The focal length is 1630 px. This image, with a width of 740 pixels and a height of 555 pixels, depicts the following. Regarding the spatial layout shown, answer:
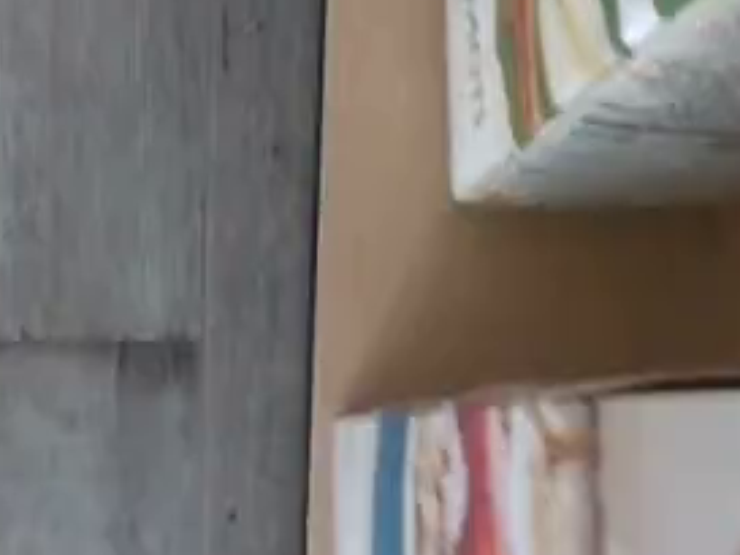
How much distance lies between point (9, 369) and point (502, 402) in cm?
27.0

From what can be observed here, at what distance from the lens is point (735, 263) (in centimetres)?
37.4

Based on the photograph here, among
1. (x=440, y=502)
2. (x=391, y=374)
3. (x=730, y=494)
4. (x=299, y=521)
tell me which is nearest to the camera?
(x=730, y=494)

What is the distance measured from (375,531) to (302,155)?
188 millimetres

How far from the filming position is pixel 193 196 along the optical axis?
0.446m

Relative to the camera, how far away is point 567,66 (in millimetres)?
249

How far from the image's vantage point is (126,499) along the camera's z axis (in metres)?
0.435

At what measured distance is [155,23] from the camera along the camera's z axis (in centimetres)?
45.1

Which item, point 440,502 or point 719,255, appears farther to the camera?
point 719,255

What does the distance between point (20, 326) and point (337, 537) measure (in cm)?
14.1

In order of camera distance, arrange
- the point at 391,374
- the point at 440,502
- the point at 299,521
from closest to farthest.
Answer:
1. the point at 440,502
2. the point at 391,374
3. the point at 299,521

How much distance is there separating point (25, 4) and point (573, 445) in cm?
32.1

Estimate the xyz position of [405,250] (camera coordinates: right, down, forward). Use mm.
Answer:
(8, -6, 369)

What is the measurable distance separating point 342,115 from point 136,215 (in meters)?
0.094

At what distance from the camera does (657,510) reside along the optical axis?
6.38 inches

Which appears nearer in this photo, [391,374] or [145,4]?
[391,374]

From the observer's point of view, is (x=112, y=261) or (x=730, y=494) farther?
(x=112, y=261)

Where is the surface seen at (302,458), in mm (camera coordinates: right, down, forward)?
(-18, 49, 440)

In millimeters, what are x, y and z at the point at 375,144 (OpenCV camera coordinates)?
(1, -30, 371)

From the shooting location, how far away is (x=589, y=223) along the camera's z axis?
37.2cm

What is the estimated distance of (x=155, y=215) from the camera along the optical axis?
0.445 meters

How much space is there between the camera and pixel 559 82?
25.6 cm

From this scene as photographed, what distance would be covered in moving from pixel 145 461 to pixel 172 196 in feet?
0.235
